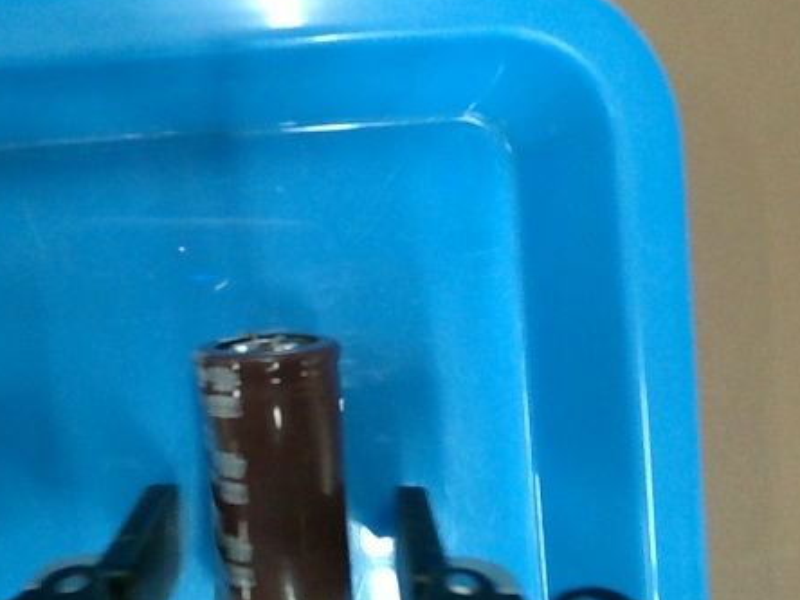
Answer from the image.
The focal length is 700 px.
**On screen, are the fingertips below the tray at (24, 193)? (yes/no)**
Yes

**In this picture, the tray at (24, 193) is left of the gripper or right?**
Left

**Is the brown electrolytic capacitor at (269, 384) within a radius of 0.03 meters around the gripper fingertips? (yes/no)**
No

